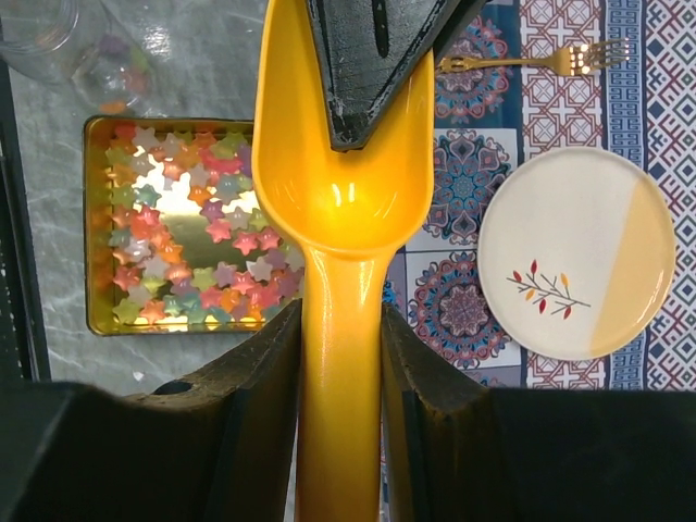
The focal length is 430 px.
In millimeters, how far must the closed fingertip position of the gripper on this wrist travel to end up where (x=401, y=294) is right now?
255

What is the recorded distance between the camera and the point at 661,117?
1.410ft

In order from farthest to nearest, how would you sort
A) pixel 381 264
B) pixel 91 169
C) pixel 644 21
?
1. pixel 644 21
2. pixel 91 169
3. pixel 381 264

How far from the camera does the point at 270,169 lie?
0.13 metres

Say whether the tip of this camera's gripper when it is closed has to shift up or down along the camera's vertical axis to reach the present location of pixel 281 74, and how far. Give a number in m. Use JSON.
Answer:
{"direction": "up", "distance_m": 0.081}

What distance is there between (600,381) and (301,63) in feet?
1.42

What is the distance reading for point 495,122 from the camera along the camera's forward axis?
1.343ft

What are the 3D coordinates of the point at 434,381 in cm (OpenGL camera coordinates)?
(1.5, -2.3, -8.0)

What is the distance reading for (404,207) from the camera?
0.470ft

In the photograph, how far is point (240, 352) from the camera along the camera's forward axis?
9.7 centimetres

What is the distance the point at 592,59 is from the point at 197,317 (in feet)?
1.47

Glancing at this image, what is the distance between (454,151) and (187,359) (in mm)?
312

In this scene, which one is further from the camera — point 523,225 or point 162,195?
point 523,225

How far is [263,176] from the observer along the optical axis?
12.7cm

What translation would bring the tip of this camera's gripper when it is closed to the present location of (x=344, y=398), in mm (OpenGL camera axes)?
(2, -19, 34)

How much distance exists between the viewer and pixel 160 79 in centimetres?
37.3

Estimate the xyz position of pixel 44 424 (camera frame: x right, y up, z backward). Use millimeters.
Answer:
(-23, -12, -32)

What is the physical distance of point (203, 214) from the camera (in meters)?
0.37

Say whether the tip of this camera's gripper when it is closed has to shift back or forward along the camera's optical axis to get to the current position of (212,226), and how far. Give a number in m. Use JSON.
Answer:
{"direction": "forward", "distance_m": 0.225}

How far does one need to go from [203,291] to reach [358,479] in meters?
0.29

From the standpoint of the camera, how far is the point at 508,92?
0.41 m

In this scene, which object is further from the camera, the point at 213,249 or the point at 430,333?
the point at 430,333

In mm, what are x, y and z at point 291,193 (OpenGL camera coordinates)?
(-21, 22, -142)

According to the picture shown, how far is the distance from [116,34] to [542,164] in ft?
1.25

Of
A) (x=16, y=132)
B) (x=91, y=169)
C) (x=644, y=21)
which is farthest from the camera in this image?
(x=644, y=21)

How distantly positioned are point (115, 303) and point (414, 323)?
26.7 cm
